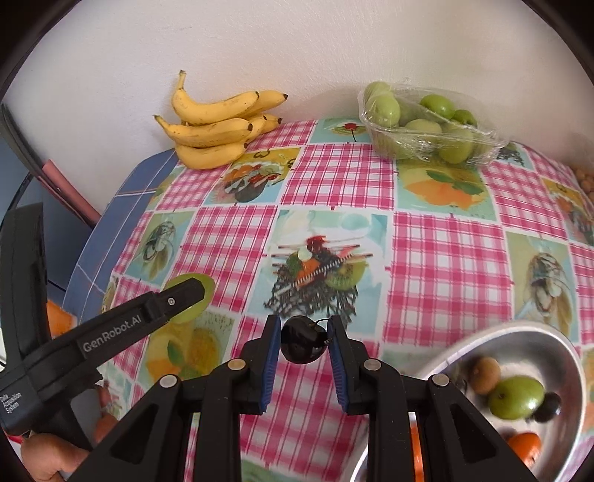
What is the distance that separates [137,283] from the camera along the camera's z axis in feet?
0.865

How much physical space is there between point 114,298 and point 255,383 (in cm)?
34.4

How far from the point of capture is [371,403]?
6.2 centimetres

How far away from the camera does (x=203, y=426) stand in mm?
45

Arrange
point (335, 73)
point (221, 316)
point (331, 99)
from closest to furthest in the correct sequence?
point (221, 316) → point (335, 73) → point (331, 99)

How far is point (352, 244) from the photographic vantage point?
0.205 m

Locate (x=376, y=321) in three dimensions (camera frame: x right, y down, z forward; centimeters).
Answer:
(5.9, 4.7, 16.9)

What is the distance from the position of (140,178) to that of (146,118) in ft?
0.526

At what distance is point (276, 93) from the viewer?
28.7 centimetres

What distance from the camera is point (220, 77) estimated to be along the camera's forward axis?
28.7 centimetres

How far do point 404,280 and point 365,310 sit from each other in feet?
0.137

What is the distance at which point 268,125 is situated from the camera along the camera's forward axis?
329 millimetres

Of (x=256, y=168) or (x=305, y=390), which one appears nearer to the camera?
(x=305, y=390)

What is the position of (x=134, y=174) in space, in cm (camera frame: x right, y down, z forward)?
(-48.0, -24.9, 49.1)

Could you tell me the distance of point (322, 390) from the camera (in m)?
0.154

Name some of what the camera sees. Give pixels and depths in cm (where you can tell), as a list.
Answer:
- tablecloth (445, 259): 17.3 cm
- thin stem (320, 320)

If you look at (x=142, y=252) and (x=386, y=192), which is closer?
(x=386, y=192)

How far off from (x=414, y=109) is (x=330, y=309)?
250mm
